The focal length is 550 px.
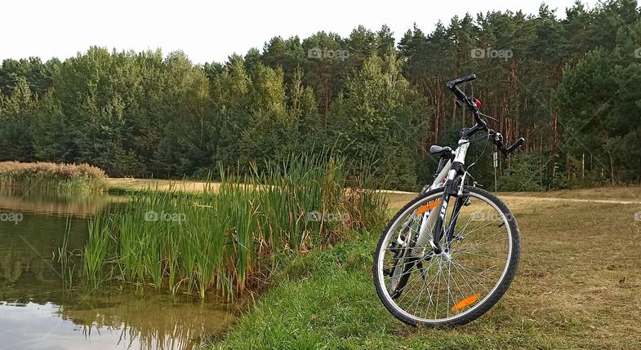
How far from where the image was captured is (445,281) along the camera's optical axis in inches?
176

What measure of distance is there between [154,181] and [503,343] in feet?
22.4

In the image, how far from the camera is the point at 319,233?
7368mm

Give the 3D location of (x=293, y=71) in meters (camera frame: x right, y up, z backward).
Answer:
(-2.18, 8.37, -44.86)

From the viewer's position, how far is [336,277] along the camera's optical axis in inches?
209

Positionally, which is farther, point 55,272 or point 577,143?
point 577,143

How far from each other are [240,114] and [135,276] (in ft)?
105

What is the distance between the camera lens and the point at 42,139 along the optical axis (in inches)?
1889

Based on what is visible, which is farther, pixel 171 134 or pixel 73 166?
pixel 171 134

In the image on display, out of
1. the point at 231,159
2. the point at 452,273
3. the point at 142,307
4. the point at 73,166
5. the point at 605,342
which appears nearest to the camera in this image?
the point at 605,342

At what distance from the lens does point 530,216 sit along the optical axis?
926cm

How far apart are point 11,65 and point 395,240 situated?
8018 centimetres

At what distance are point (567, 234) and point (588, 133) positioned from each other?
1743 centimetres

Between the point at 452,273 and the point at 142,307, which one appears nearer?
the point at 452,273

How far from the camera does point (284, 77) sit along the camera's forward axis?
45.7 meters

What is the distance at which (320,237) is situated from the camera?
7367mm

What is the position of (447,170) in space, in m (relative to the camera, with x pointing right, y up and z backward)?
(0.82, 0.03, -3.62)

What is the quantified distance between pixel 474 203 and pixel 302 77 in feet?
132

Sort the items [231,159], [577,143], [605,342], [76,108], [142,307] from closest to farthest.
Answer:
[605,342], [142,307], [577,143], [231,159], [76,108]

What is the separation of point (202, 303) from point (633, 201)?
10.1 meters

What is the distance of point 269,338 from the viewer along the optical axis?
343cm

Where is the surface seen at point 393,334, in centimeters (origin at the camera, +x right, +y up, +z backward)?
(44, -97, -337)

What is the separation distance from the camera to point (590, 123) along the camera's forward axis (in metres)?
22.4
